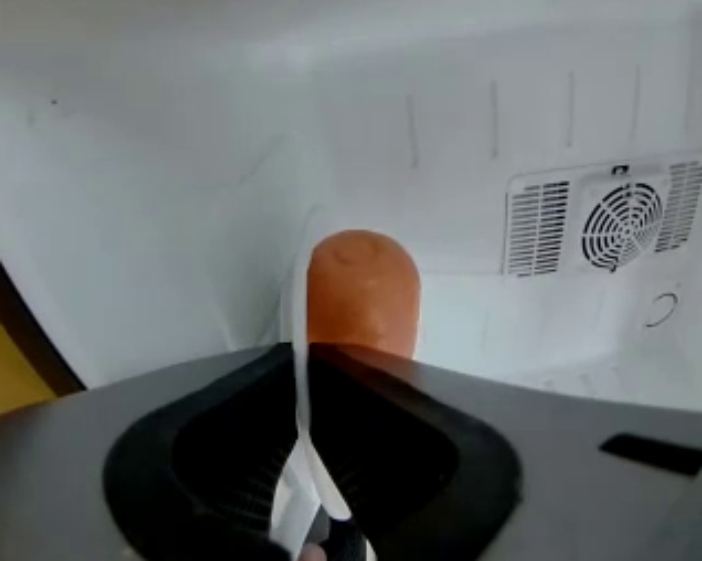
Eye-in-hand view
Prompt: camera-to-point column 383, row 219 minus camera-to-point column 354, row 40?
Response: 9.1 centimetres

Prompt: How long would a straight line from point column 343, row 36 to point column 484, row 255 be?
Response: 20.6 centimetres

Prompt: Depth of point column 555, row 87 from the viewer?
Response: 19.0 centimetres

